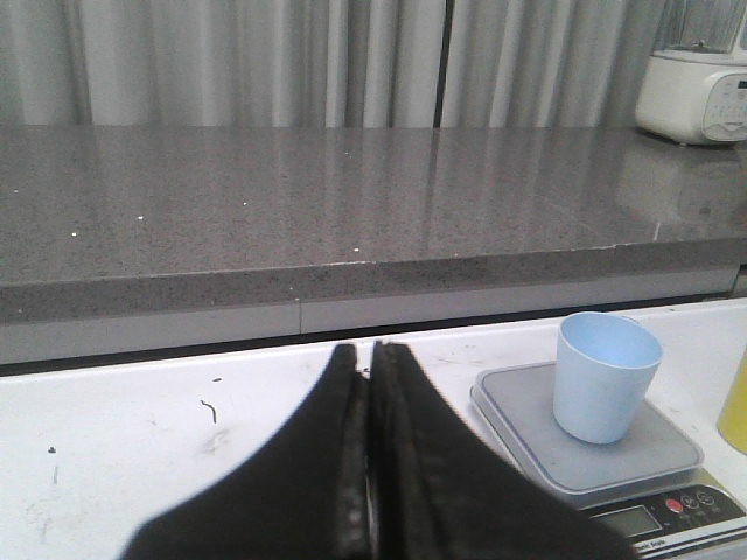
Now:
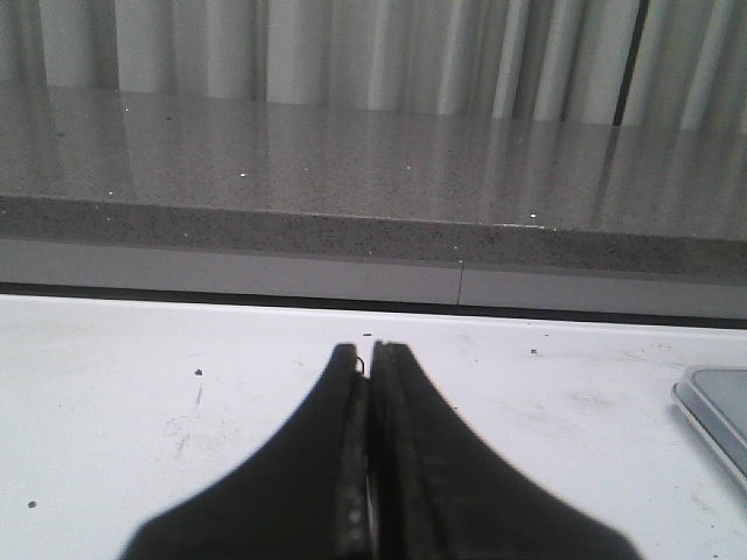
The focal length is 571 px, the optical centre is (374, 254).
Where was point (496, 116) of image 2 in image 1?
[329, 125]
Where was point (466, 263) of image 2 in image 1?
[302, 299]
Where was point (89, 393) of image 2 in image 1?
out of view
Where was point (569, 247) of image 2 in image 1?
[387, 276]
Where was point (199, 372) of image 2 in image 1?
[52, 450]
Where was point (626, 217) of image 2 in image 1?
[433, 240]
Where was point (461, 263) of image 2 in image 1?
[298, 300]
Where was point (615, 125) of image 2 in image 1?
[435, 128]
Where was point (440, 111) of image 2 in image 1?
[276, 122]
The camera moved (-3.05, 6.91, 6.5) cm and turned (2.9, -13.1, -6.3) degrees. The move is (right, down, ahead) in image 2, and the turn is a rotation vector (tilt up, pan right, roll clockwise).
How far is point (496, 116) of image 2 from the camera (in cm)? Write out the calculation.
Match in image 1: (329, 125)
Lens distortion: small
Without the rotation = (329, 125) rotated by (-2.9, 13.1, 6.3) degrees = (473, 157)
Shift in y = 157 - 116 = 41 px
Pixels from centre = 157 - 254 = -97 px
Depth = (focal length * move down - pixels from centre * move ahead) / shift = (571 * 6.91 - (-97) * 6.5) / 41 = (3945.61 - (-630.5)) / 41 = 4576.11 / 41 = 111.6 cm
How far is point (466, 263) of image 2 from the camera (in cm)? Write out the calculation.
Match in image 1: (302, 299)
Lens distortion: small
Without the rotation = (302, 299) rotated by (-2.9, 13.1, 6.3) degrees = (427, 327)
Shift in y = 327 - 263 = 64 px
Pixels from centre = 327 - 254 = 73 px
Depth = (focal length * move down - pixels from centre * move ahead) / shift = (571 * 6.91 - 73 * 6.5) / 64 = (3945.61 - 474.5) / 64 = 3471.11 / 64 = 54.2 cm
